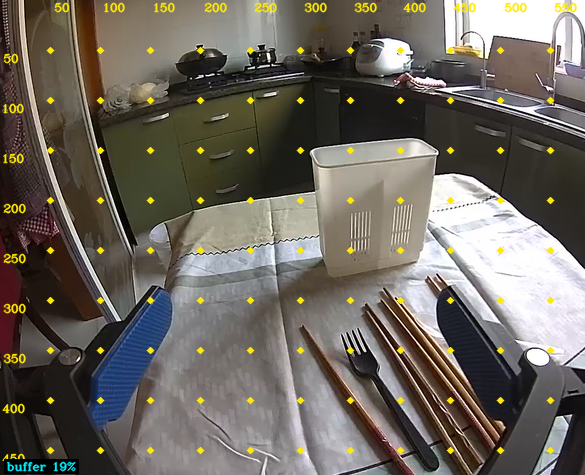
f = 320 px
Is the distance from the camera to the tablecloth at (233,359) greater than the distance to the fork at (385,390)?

yep

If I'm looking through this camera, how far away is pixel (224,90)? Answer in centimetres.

158.8

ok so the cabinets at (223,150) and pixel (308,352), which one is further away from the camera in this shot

cabinets at (223,150)

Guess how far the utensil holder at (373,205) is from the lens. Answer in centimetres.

35.5

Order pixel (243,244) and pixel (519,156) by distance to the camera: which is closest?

pixel (243,244)

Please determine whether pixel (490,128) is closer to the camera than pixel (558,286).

nope

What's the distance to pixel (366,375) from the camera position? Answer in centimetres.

28.6

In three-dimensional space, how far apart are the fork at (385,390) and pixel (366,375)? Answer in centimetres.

2.5

